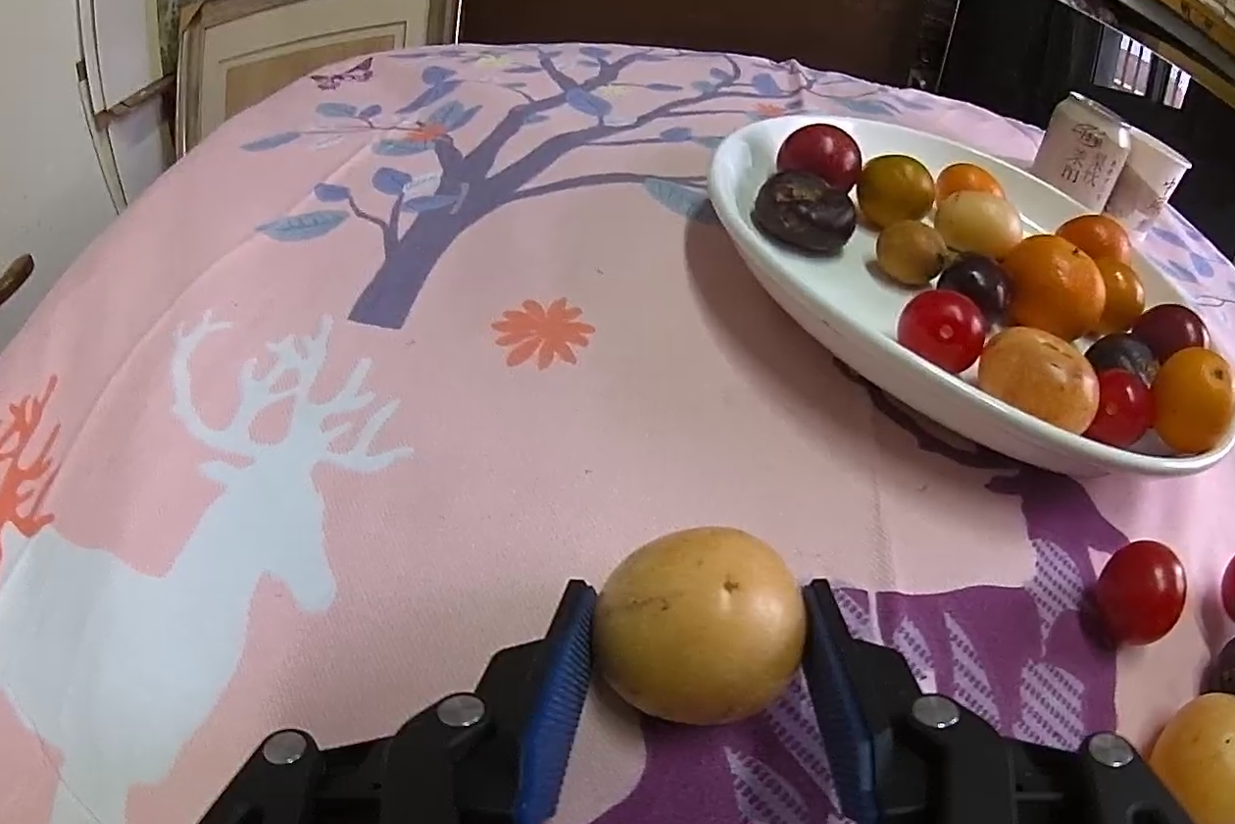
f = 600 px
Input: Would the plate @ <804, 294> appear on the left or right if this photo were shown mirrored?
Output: Left.
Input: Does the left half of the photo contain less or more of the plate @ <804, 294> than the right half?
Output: Less.
